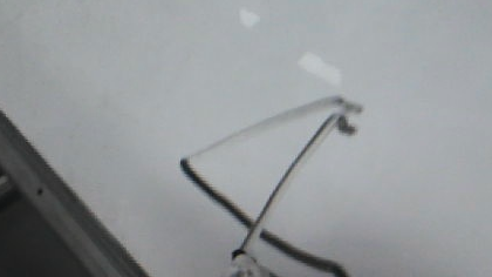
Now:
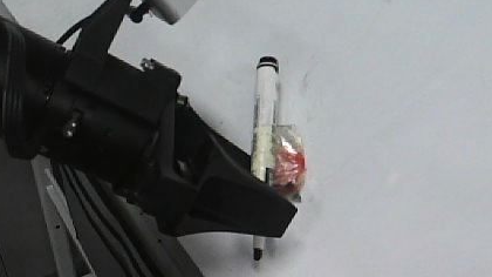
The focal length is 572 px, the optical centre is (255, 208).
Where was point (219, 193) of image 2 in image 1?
moved
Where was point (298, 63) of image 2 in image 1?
out of view
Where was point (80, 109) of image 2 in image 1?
moved
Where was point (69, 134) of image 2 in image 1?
moved
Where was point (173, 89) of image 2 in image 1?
moved
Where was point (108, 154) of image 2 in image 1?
moved
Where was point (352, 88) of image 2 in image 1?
out of view
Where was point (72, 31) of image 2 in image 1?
moved
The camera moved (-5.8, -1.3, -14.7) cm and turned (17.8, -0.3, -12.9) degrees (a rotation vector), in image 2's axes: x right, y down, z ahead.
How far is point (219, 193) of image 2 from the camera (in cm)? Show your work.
Match in image 1: it moved, so can't triangulate
Depth ≈ 28.9 cm
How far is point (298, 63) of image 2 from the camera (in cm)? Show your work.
Match in image 1: out of view, so can't triangulate
Depth ≈ 40.8 cm
